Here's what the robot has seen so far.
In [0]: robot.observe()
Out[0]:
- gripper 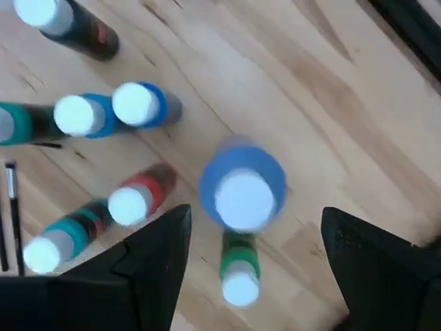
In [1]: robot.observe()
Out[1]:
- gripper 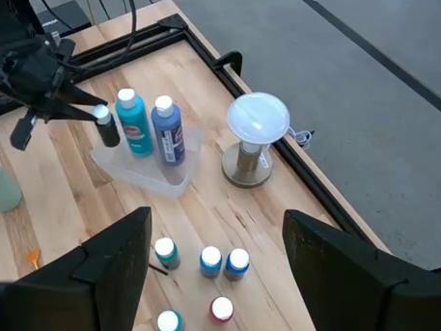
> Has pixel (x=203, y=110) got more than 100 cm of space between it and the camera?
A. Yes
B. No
B
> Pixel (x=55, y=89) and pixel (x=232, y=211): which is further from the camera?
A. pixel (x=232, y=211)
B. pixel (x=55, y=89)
A
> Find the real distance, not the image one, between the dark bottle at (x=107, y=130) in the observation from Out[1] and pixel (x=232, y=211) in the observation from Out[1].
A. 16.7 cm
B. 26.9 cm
B
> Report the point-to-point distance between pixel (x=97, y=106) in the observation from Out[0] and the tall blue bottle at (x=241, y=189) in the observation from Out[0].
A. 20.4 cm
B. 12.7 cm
B
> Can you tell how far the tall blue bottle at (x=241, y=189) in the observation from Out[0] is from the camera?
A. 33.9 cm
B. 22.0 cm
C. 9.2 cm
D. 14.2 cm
D
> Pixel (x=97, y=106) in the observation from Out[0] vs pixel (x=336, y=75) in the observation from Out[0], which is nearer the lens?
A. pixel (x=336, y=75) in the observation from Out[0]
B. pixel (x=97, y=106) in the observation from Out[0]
B
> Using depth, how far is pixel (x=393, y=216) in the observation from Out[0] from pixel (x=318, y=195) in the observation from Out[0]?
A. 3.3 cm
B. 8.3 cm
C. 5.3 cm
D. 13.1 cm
B
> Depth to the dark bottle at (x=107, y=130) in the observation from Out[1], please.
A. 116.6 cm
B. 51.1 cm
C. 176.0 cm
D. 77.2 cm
B
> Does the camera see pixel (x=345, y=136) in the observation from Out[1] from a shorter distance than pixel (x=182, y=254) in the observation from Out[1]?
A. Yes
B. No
B
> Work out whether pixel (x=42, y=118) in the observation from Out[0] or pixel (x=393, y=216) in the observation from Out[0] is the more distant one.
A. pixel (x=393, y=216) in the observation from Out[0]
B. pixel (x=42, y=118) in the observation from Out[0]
A
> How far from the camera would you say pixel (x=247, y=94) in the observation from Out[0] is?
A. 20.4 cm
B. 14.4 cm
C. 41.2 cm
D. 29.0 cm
D
